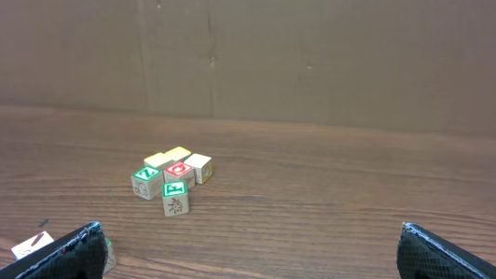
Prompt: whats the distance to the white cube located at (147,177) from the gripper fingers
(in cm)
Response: 33.4cm

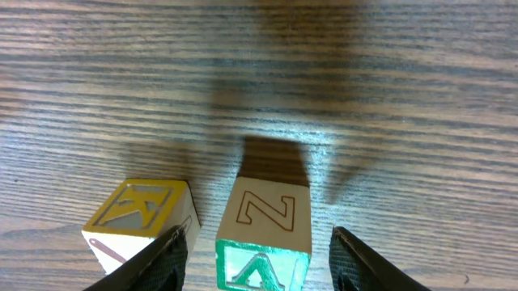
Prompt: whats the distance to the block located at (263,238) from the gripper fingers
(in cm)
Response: 1.5cm

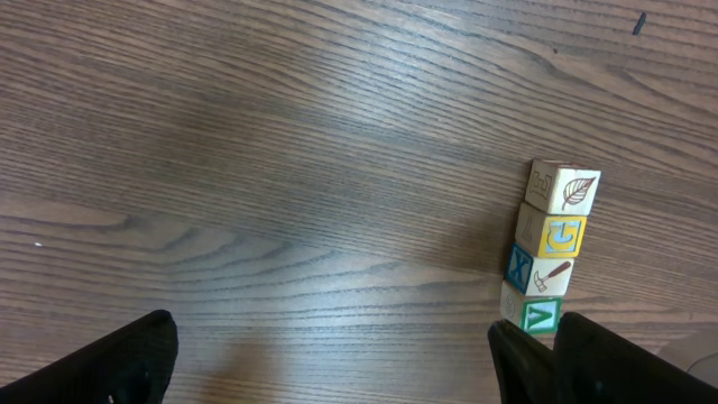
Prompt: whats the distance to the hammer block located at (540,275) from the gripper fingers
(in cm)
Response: 19.8cm

